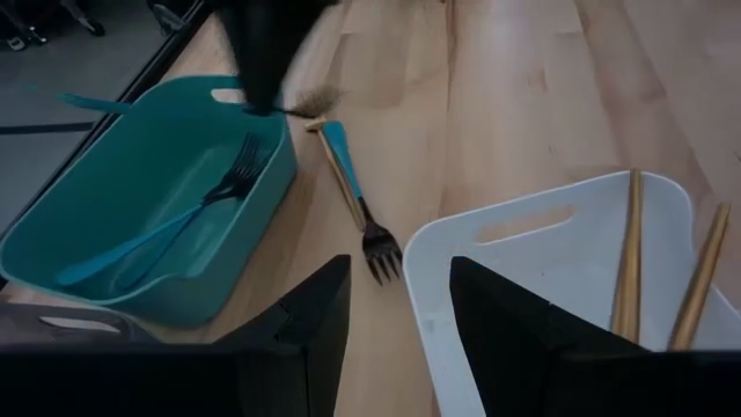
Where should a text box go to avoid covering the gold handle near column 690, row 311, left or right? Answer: left
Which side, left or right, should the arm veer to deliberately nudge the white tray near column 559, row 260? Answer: right
